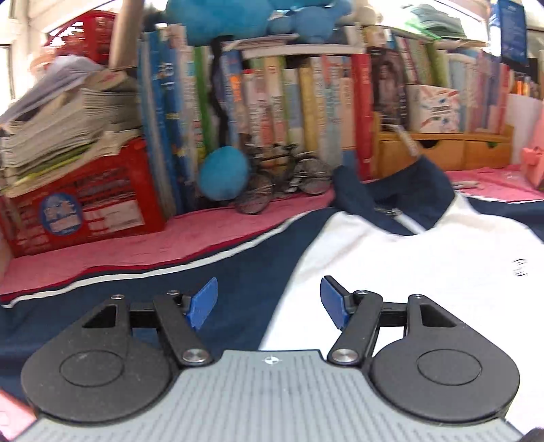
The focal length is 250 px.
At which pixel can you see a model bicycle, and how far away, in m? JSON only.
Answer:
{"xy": [282, 180], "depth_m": 0.394}

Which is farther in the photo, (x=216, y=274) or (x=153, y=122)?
(x=153, y=122)

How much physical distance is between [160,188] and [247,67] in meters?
0.222

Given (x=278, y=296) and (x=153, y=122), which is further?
(x=153, y=122)

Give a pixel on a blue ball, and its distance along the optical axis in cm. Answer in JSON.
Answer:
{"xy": [222, 177], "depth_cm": 33.3}

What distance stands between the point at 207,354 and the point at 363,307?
5.8 cm

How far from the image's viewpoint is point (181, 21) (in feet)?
0.867

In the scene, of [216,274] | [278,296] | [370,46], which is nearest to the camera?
[278,296]

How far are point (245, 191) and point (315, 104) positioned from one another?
18.5cm

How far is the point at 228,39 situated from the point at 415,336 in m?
0.399

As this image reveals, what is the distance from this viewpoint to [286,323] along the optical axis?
0.178m

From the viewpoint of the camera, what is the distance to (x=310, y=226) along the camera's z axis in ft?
0.858

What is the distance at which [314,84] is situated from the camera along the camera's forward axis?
1.205 ft

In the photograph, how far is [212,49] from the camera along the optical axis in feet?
0.970

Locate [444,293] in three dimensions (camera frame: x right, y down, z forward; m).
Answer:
(0.156, 0.066, 0.182)

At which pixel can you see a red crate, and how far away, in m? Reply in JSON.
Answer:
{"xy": [81, 211], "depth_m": 0.315}

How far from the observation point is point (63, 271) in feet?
0.881

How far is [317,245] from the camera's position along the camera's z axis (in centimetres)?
24.4

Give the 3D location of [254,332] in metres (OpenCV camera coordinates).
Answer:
(-0.012, 0.083, 0.174)

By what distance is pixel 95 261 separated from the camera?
11.35 inches
